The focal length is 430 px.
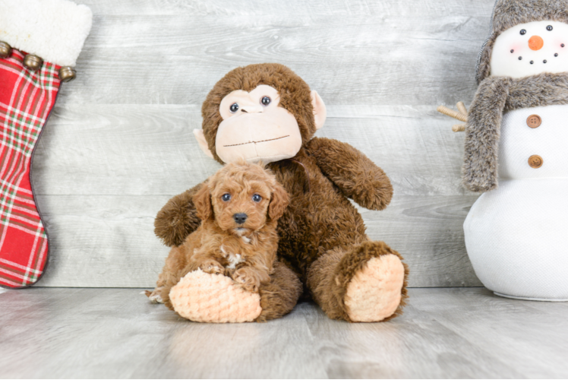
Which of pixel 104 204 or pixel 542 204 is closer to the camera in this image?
pixel 542 204

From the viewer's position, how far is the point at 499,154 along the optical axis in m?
0.97

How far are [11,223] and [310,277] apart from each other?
79 centimetres

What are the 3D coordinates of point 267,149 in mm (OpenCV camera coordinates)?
(-33, -83, 876)

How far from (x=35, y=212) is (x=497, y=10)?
126cm

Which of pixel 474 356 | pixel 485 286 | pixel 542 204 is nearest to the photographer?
pixel 474 356

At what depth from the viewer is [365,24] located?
1.20 metres

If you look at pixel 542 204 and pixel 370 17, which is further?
pixel 370 17

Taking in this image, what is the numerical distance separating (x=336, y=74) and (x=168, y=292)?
2.43 feet

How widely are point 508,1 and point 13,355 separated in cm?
120

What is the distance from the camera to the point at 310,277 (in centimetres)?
90

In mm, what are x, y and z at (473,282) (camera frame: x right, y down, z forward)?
(526, 256, 1187)

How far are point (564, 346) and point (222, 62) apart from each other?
1002mm

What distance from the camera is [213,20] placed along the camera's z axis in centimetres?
120

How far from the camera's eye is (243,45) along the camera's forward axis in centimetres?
120

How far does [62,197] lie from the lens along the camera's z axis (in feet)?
3.88

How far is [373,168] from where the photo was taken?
94 cm

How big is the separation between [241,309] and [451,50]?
938mm

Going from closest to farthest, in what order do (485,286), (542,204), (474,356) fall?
(474,356) < (542,204) < (485,286)

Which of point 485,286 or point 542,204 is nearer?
point 542,204

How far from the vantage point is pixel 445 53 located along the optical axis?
3.99ft

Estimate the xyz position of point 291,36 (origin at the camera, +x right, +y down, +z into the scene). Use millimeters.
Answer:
(20, -431, 1196)

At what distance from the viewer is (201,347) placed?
0.65 m
